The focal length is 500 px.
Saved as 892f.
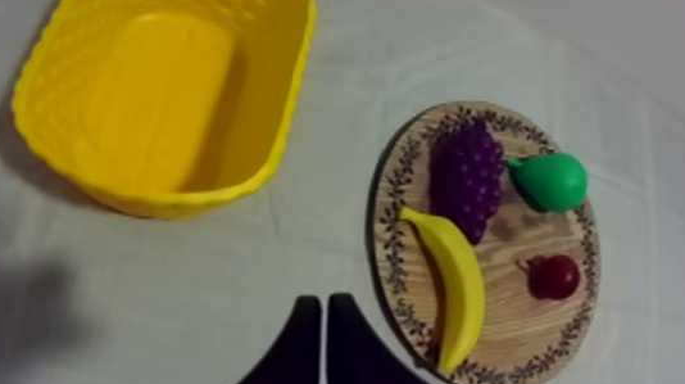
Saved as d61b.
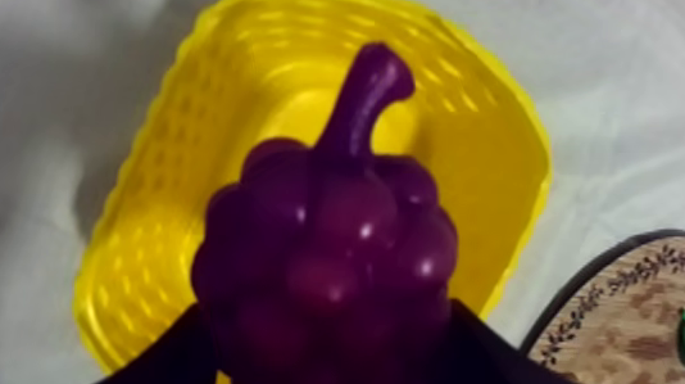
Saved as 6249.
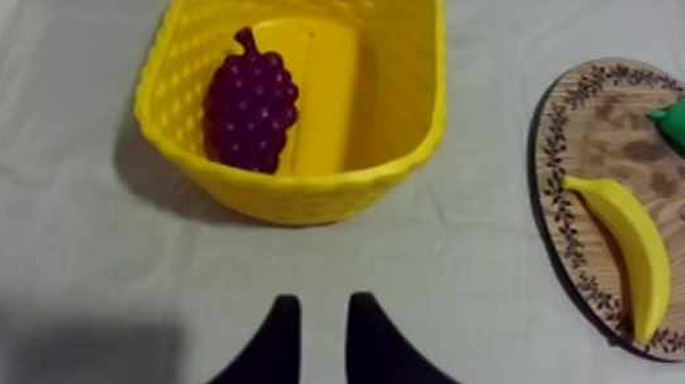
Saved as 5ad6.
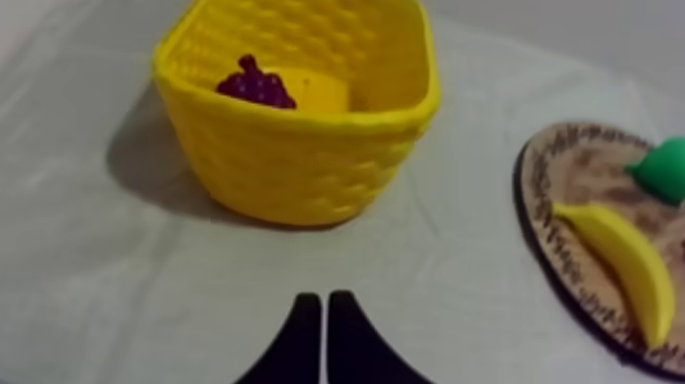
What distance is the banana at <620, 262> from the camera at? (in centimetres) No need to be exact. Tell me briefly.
That's 37 cm.
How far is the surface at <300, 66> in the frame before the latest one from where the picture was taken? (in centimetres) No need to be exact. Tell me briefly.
It's about 45 cm away.
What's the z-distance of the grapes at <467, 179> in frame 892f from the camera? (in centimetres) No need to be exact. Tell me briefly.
It's roughly 49 cm from the lens.
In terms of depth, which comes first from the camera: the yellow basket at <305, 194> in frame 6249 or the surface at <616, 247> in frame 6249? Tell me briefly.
the yellow basket at <305, 194> in frame 6249
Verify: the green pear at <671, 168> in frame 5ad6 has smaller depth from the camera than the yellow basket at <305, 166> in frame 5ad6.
No.
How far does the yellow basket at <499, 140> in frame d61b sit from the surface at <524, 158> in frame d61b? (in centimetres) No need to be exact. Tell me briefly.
About 2 cm.
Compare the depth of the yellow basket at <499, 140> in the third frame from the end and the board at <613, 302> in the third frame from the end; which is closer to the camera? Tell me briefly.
That's the yellow basket.
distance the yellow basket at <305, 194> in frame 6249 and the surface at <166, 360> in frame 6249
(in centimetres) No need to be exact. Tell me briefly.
~17 cm
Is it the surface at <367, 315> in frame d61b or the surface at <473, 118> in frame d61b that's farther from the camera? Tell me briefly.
The surface at <473, 118> in frame d61b lies farther out.
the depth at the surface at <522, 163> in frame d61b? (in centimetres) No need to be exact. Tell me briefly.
The camera is 25 cm from the surface at <522, 163> in frame d61b.
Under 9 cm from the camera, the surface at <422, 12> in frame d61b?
No.
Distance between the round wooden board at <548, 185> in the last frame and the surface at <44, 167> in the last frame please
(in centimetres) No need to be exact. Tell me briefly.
Estimated: 46 cm.
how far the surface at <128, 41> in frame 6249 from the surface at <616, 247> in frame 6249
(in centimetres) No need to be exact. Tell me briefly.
Around 50 cm.
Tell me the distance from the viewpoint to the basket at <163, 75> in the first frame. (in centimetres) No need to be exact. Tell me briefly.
Approximately 44 cm.
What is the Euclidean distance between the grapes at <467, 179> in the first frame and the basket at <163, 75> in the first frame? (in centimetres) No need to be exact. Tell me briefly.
31 cm or so.
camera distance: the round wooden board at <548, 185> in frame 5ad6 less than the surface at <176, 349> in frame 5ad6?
No.
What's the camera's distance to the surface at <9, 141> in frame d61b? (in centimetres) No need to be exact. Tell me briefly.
Around 31 cm.
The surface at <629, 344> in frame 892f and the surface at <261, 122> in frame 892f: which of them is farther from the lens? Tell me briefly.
The farther one is the surface at <629, 344> in frame 892f.
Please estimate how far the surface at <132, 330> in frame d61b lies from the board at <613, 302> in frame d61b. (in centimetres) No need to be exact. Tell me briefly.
It's about 37 cm.
